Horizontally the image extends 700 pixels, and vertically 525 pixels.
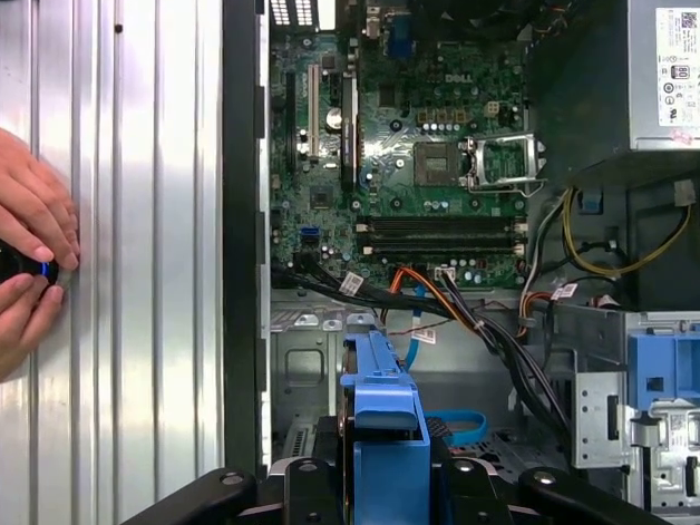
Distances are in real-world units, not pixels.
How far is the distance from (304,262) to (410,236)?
10.3cm

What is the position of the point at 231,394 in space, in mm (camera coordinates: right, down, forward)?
(-70, 77, 258)

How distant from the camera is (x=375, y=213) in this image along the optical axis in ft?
1.384

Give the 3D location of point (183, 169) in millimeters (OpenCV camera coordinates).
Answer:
(-164, -91, 436)

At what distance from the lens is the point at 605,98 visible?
31.2 centimetres

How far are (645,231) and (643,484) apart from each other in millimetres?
235

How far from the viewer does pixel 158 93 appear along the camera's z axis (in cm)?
43.7

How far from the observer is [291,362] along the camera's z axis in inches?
16.93

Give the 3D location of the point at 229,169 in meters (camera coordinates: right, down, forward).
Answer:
(-0.071, -0.055, 0.261)

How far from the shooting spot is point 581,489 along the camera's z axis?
0.339ft

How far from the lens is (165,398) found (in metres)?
0.429

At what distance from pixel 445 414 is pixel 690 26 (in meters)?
0.355

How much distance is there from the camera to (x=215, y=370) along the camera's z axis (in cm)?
43.1

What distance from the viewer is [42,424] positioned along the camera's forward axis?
425mm

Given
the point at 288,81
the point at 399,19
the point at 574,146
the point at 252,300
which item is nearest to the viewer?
the point at 252,300

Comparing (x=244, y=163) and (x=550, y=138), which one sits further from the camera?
(x=550, y=138)

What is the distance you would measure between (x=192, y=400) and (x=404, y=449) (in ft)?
1.193

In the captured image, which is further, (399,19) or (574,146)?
(399,19)

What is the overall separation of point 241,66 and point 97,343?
316 millimetres

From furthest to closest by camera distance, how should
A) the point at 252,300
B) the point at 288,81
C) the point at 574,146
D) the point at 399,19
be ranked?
the point at 288,81 > the point at 399,19 > the point at 574,146 > the point at 252,300

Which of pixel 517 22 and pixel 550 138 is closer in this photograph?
pixel 517 22

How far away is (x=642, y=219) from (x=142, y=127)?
0.495 meters

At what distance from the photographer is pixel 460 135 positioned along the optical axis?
0.426 m
